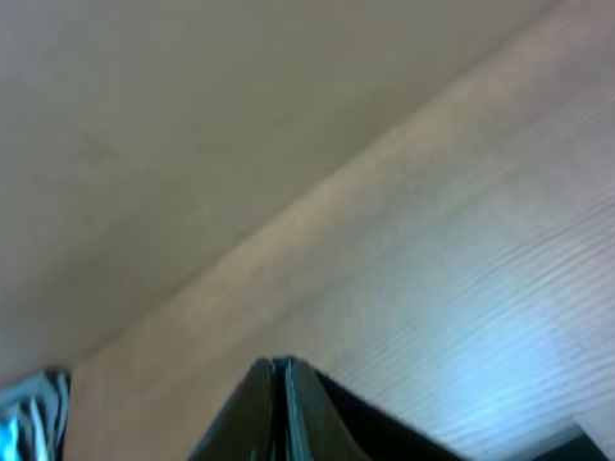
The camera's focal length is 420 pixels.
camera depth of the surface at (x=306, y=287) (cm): 60.2
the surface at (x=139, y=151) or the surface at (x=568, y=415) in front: surface at (x=568, y=415)
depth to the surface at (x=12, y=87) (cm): 38.4
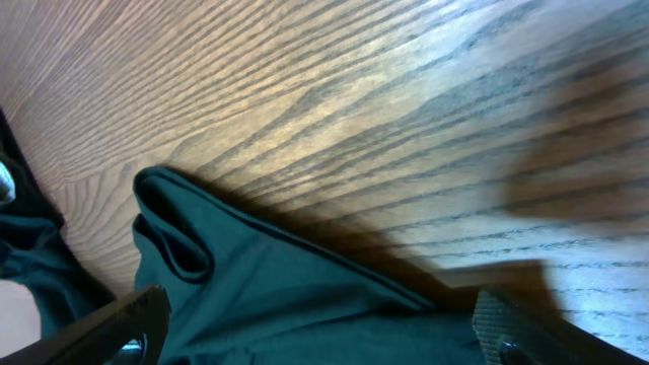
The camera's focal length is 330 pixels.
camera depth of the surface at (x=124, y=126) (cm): 23.4
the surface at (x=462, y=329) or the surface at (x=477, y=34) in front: surface at (x=477, y=34)
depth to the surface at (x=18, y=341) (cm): 66.3
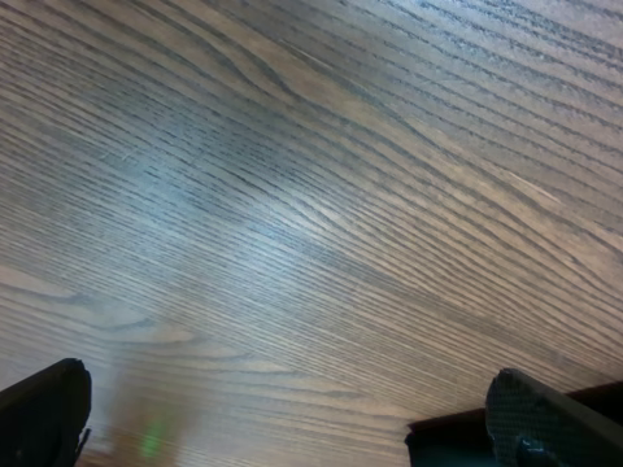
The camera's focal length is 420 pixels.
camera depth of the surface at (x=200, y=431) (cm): 30.2
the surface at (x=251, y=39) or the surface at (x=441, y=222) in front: surface at (x=251, y=39)
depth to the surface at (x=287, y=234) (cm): 19.9
